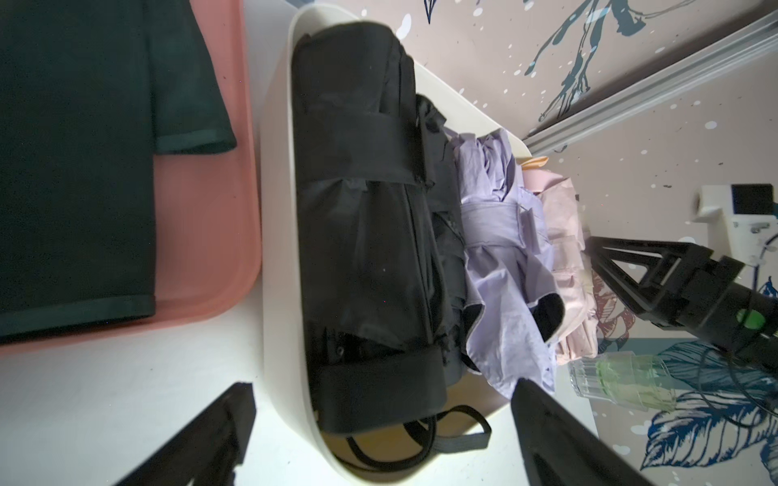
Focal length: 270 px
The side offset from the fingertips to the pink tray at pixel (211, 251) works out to 10.0 centimetres to the left.
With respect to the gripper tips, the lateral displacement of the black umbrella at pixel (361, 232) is 1.0 centimetres to the left.
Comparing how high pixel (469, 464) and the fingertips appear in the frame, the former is lower.
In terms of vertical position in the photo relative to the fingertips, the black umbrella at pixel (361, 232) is further up.
